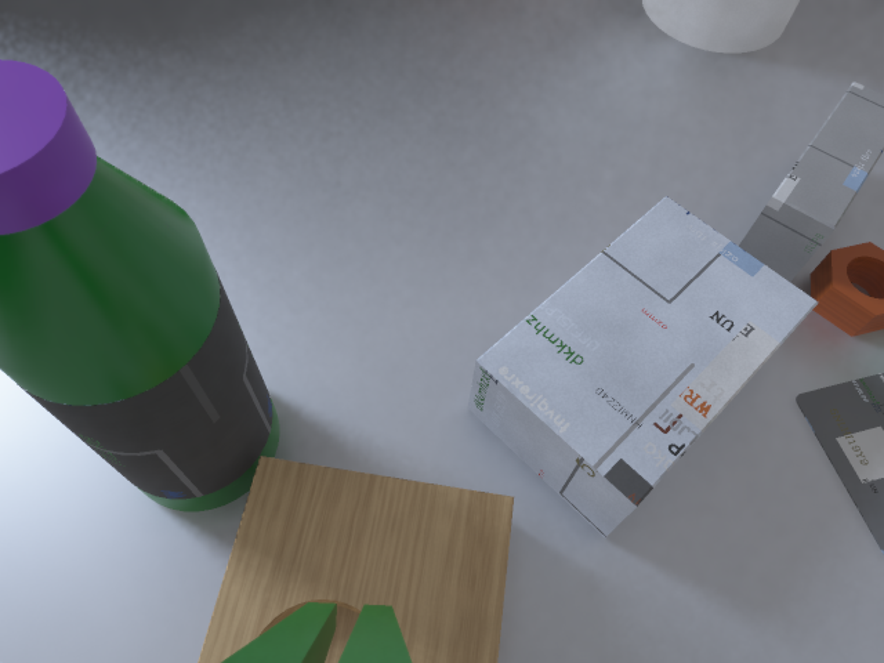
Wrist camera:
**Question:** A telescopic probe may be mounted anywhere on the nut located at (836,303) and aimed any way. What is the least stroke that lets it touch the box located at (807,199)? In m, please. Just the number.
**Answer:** 0.006

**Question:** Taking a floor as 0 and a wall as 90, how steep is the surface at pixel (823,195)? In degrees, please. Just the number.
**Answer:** 0

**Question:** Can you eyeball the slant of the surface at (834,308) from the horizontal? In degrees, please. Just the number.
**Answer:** 90

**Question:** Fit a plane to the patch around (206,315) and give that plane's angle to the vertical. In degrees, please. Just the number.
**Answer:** 0

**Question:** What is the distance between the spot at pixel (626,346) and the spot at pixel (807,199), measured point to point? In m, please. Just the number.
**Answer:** 0.098

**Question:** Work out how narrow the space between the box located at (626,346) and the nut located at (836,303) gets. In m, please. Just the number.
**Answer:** 0.032

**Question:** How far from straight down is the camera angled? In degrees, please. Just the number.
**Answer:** 30

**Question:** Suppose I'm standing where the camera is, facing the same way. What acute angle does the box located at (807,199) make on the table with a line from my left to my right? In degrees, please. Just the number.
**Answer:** 52

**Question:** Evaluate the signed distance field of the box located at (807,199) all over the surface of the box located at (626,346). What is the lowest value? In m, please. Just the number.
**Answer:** 0.026

